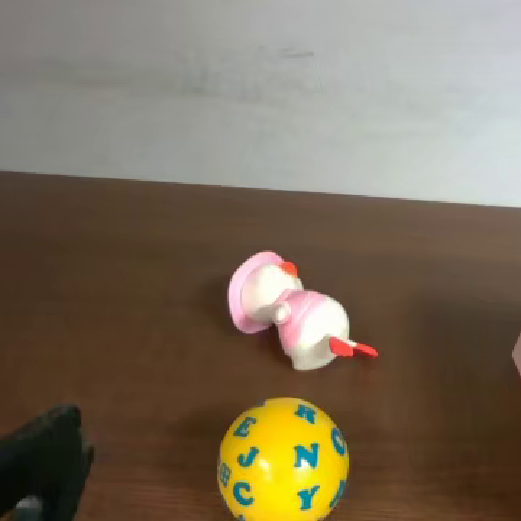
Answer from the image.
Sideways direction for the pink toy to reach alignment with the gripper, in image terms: right.
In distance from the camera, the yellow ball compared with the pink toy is closer.
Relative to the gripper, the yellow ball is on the left.
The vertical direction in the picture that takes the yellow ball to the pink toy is up.
